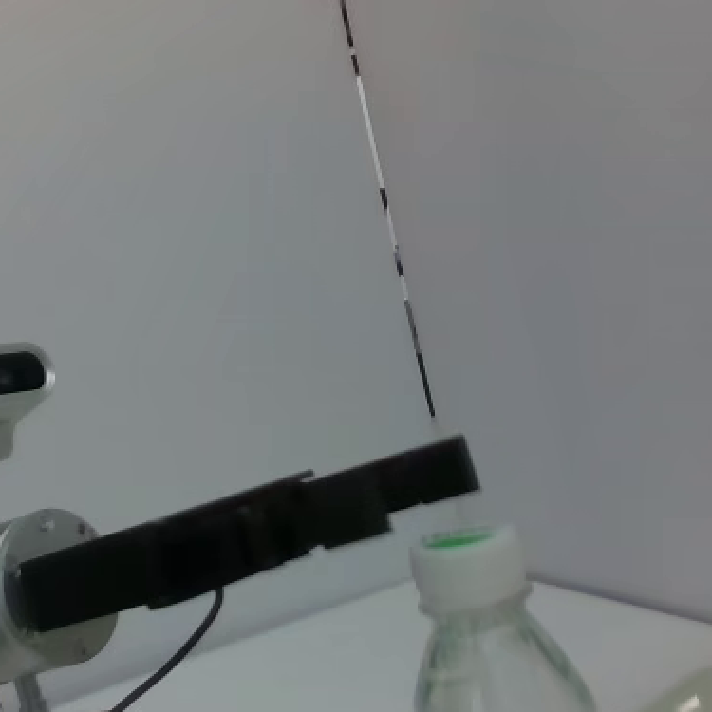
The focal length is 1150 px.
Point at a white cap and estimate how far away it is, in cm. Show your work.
Position in the image: (471, 568)
Opposite edges: (414, 580), (522, 558)
Size in pixels = √((522 - 414)² + (580 - 558)²) = 110 px
Physical size ≈ 3.2 cm
Depth = focal length · physical size / size in pixels = 1150 · 3.2 / 110 = 33.5 cm
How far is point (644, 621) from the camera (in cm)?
75.3
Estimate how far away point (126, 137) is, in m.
0.85
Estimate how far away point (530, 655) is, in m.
0.33
